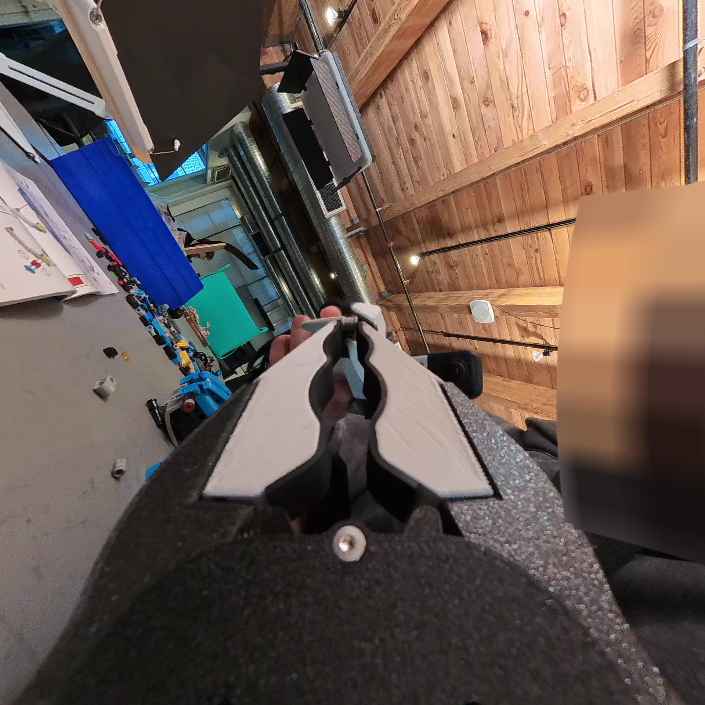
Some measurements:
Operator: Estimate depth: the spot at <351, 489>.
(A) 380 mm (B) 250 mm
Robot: (A)
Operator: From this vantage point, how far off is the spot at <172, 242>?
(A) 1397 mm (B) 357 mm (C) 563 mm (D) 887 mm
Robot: (C)
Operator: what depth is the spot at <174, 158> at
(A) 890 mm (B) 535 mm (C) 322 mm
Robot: (B)
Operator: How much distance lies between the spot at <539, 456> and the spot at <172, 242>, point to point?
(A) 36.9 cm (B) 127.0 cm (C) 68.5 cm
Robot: (C)
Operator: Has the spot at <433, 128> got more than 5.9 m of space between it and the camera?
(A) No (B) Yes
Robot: (A)
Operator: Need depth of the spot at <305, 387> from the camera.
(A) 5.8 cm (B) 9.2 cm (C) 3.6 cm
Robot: (B)
